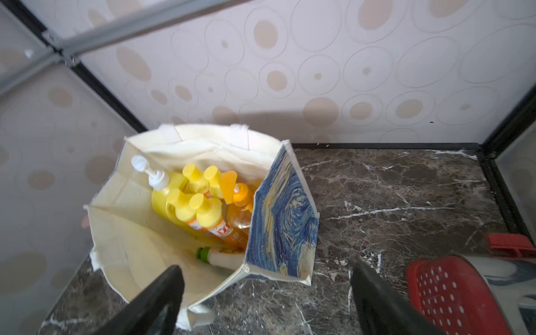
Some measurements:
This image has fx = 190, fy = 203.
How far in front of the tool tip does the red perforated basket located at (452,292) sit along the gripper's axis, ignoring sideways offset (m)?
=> 0.084m
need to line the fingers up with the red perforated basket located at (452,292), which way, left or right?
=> Right
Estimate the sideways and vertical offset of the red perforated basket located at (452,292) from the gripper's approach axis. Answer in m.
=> Right by 0.233m; down by 0.151m
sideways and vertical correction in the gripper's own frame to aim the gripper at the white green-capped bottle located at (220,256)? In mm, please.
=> Left by 101mm; down by 253mm
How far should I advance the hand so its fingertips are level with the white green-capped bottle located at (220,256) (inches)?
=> 8.5in
